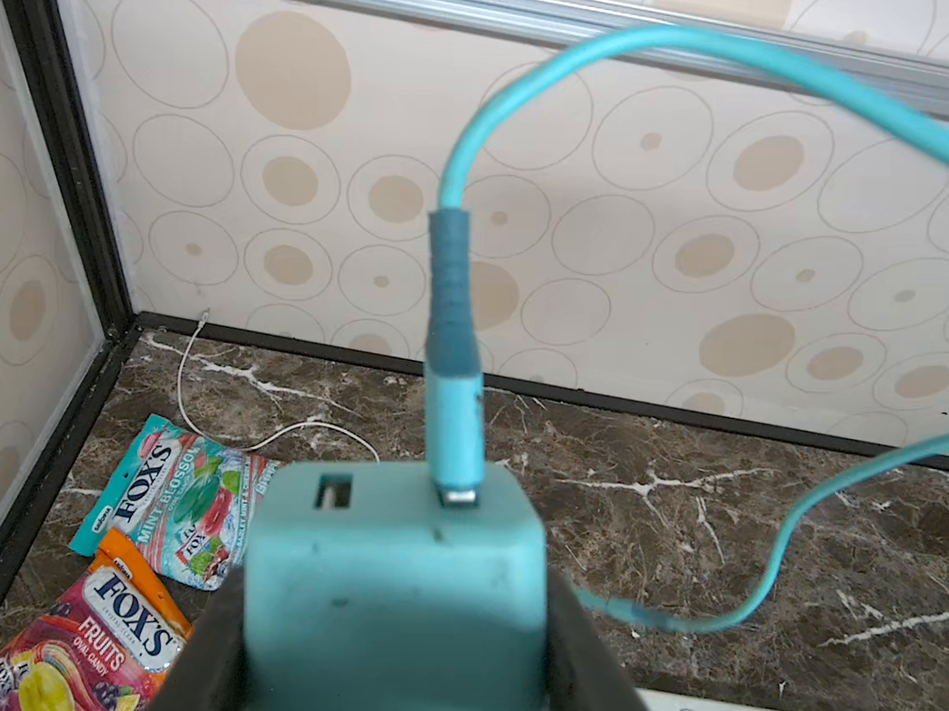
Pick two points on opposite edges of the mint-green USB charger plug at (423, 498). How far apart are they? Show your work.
Real span ≈ 3.6 cm
Opposite edges: (264, 498), (526, 498)
Apparent span = 526 − 264 = 262 px
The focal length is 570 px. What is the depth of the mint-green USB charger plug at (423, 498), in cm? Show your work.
Distance from the camera = focal length × real span ÷ apparent span = 570 × 3.6 ÷ 262 = 7.8 cm
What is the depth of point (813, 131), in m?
0.507
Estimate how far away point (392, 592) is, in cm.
7.1
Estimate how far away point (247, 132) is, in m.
0.561
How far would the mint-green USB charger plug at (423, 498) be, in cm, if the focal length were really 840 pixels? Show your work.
Distance from the camera = focal length × real span ÷ apparent span = 840 × 3.6 ÷ 262 = 11.5 cm
